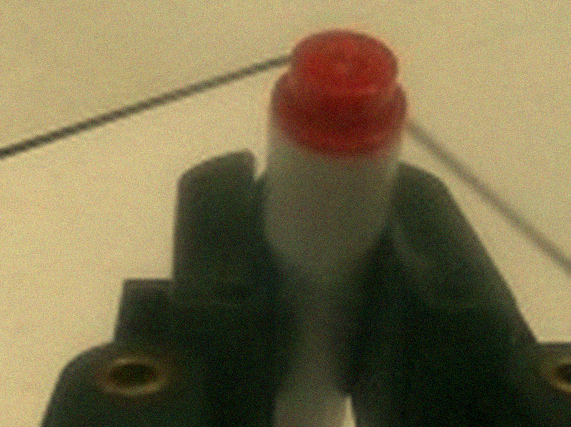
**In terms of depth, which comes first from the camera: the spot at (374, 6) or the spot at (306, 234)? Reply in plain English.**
From the camera's viewpoint, the closer of the spot at (374, 6) and the spot at (306, 234) is the spot at (306, 234).

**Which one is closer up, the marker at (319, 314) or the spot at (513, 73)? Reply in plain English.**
In the depth comparison of the marker at (319, 314) and the spot at (513, 73), the closer one is the marker at (319, 314).

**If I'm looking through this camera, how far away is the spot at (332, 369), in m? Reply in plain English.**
From the viewpoint of this photo, the spot at (332, 369) is 0.093 m away.

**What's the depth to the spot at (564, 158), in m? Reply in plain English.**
From where the picture was taken, the spot at (564, 158) is about 0.274 m away.

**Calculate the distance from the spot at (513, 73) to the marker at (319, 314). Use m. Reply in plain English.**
distance from the spot at (513, 73) to the marker at (319, 314) is roughly 0.230 m

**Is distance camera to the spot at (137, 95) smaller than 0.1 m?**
no

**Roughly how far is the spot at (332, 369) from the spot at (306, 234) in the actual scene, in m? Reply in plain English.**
As the crow flies, the spot at (332, 369) to the spot at (306, 234) is 0.016 m.

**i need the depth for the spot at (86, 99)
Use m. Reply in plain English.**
The spot at (86, 99) has a depth from the camera of 0.262 m.

